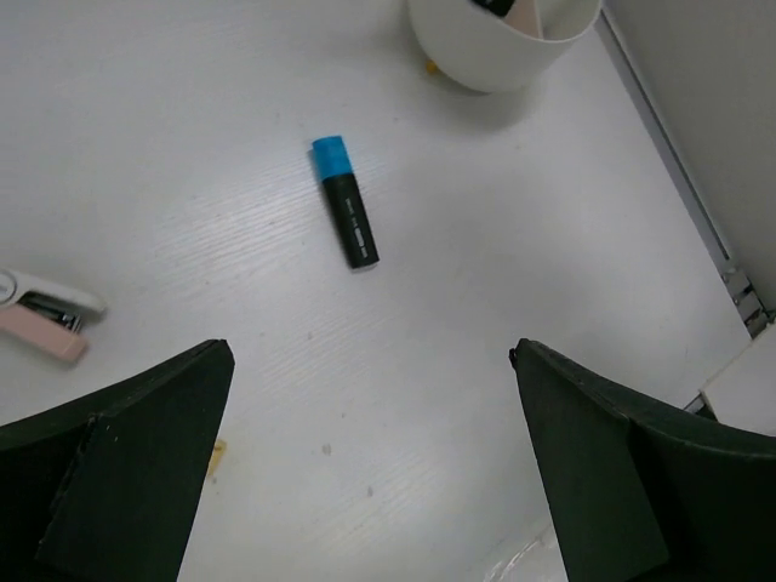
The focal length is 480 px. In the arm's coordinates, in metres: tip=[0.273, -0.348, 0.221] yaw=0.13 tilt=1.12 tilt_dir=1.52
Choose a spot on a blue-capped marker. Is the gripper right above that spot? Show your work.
Blue-capped marker: pixel (335, 170)
Where the gripper would land: (281, 374)
Gap right in the picture ≈ 0.031 m
Gap up in the picture ≈ 0.155 m
Picture right, in the arm's axes = (cos(yaw), sin(yaw)) = (cos(0.13), sin(0.13)) = (0.992, 0.130)
Picture up, in the arm's axes = (-sin(yaw), cos(yaw)) = (-0.130, 0.992)
Move = gap right * picture right + gap up * picture up = 0.031 * (0.992, 0.130) + 0.155 * (-0.130, 0.992) = (0.011, 0.158) m
New position = tip + move = (0.273, -0.348) + (0.011, 0.158) = (0.284, -0.190) m
Length of the move = sqrt(0.011^2 + 0.158^2) = 0.158 m
Lined up (within 0.02 m)? 0.158 >= 0.02, so no
